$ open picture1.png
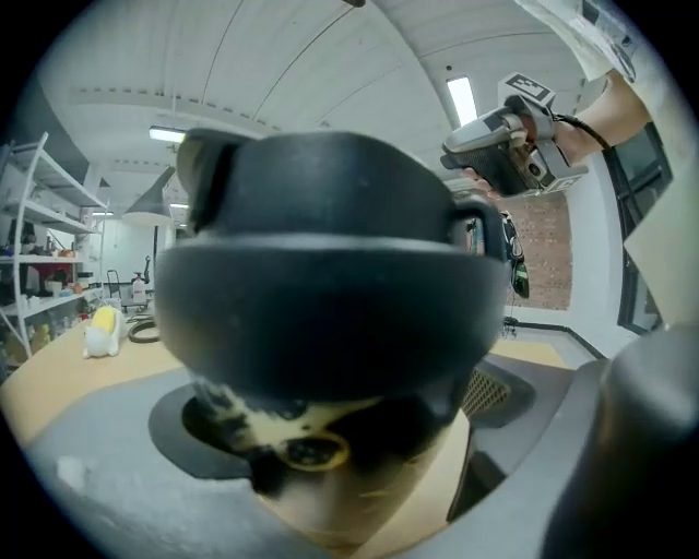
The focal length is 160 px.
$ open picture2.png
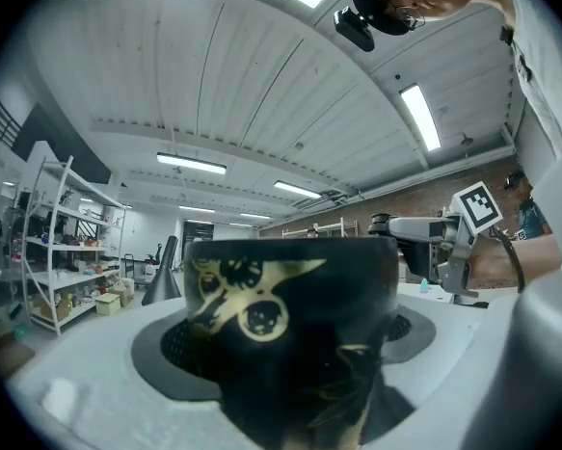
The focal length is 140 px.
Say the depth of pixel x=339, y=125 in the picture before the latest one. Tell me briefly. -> Estimated at 1.73 metres.
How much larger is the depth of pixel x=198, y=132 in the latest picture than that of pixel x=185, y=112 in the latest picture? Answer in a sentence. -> It's 0.38 metres farther away.
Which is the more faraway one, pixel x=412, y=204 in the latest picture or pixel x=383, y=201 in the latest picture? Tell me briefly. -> Farther: pixel x=383, y=201 in the latest picture
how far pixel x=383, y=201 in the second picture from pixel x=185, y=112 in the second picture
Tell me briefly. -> Around 4.01 metres, point to point.
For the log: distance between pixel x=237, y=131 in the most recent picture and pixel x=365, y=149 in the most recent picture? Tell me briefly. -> Around 2.00 metres, point to point.
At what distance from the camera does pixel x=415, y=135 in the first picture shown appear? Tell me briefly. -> 1.79 metres, roughly.
